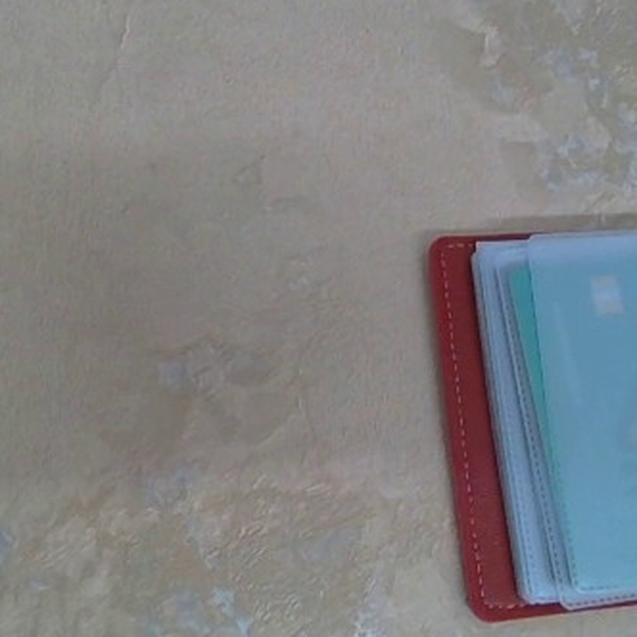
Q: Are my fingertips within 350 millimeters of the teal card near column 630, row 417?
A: yes
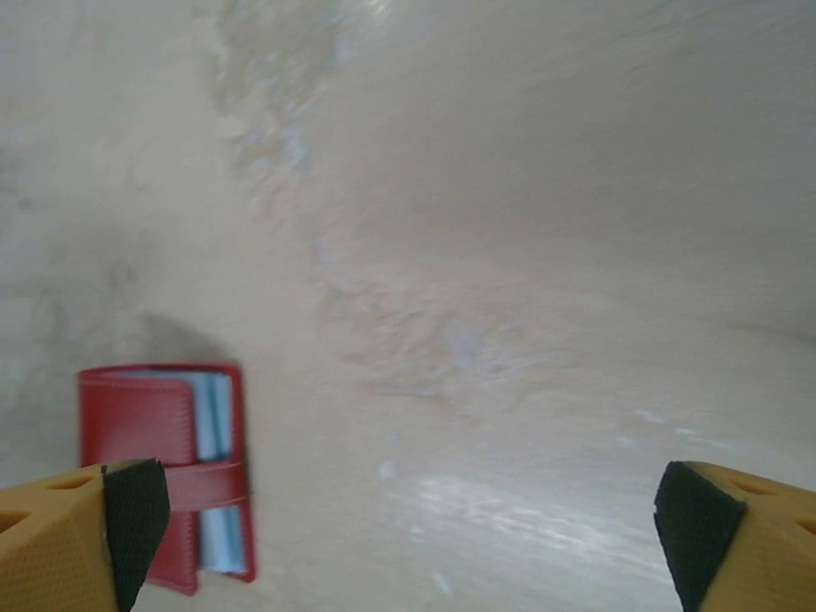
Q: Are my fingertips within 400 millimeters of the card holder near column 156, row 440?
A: yes
